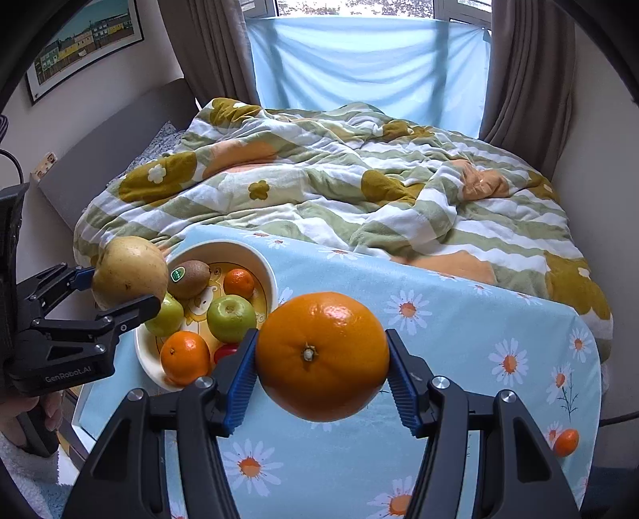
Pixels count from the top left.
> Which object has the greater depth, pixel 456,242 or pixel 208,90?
Pixel 208,90.
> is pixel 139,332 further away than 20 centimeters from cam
Yes.
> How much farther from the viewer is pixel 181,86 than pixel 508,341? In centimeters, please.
77.4 centimeters.
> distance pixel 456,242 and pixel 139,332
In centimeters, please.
65.3 centimeters.
